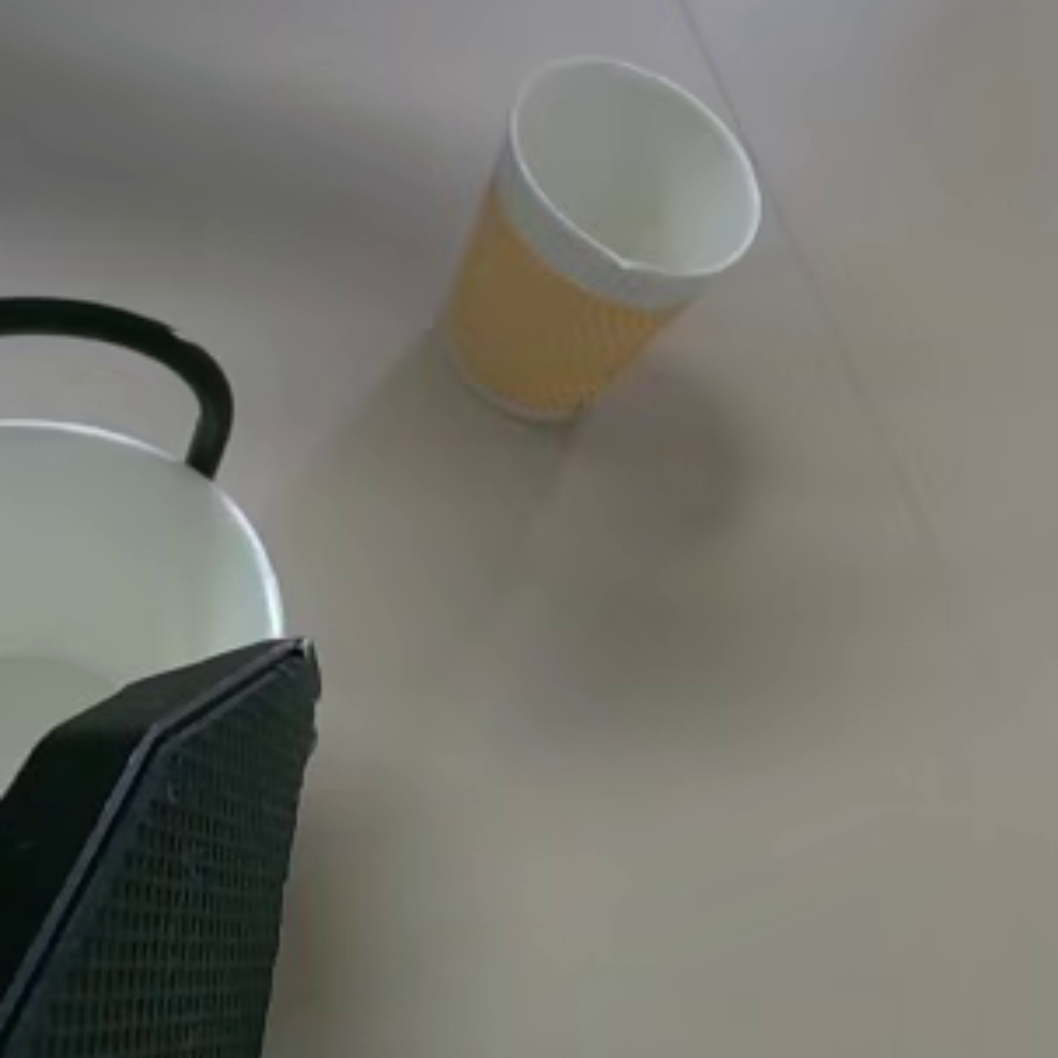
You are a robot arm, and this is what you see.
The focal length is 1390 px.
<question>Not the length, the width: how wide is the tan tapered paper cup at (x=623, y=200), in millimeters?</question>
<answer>63 millimeters.</answer>
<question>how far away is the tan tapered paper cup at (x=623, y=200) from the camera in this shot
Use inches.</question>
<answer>15.4 inches.</answer>
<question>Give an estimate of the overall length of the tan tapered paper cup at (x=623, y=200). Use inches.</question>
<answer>3.9 inches.</answer>
